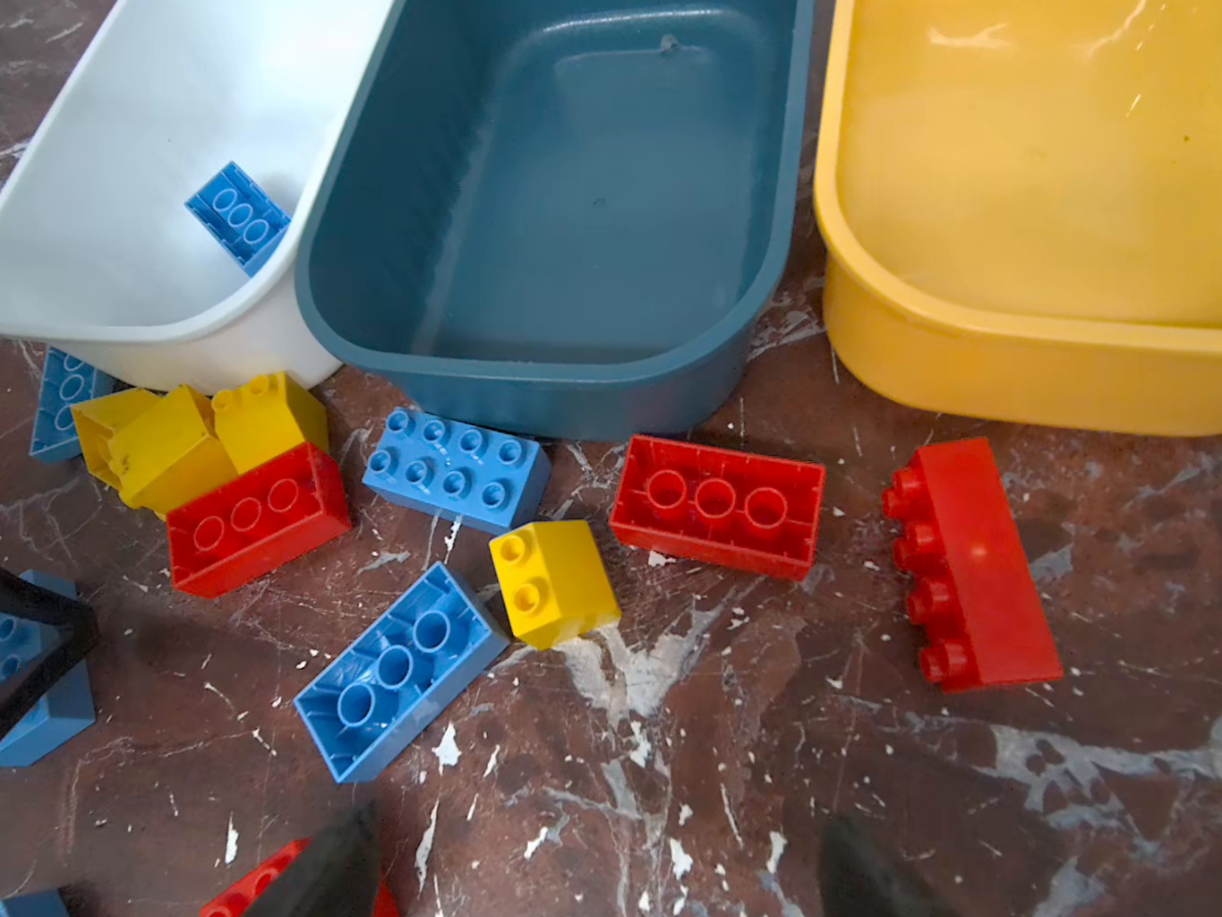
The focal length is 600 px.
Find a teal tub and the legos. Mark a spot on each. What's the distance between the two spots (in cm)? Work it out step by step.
Teal tub: pixel (523, 388), depth ≈ 18.8 cm
Legos: pixel (457, 467), depth ≈ 22.5 cm
Offset across the image ≈ 3.6 cm
Depth offset = 22.5 - 18.8 = 3.7 cm
Straight-line distance = √(offset across the image² + depth offset²) = √(3.6² + 3.7²) = 5.2 cm
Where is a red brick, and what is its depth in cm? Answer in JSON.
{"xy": [258, 519], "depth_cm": 23.0}
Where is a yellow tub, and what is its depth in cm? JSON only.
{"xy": [1053, 388], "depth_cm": 17.1}
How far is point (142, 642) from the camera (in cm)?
24.8
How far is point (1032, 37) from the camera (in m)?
0.26
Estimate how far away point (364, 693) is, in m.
0.20
